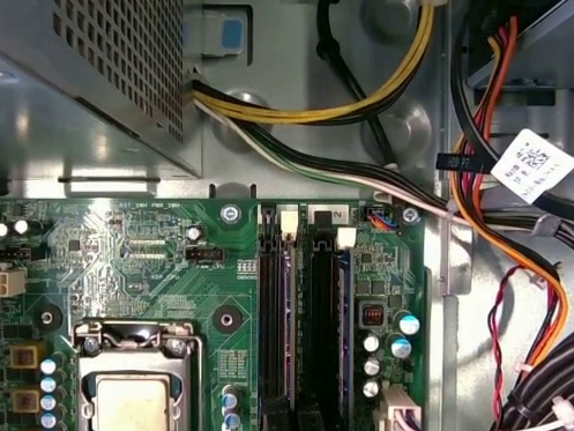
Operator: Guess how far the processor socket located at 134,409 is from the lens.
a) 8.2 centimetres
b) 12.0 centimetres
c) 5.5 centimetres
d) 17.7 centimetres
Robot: d)
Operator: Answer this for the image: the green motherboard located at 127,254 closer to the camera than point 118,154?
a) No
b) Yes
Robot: a)
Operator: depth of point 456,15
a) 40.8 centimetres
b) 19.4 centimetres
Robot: b)
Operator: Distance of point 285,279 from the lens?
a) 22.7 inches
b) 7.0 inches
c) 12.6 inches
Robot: b)
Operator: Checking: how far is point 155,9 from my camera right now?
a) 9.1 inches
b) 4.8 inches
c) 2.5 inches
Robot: b)
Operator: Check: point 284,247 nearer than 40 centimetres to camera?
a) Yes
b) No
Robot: a)
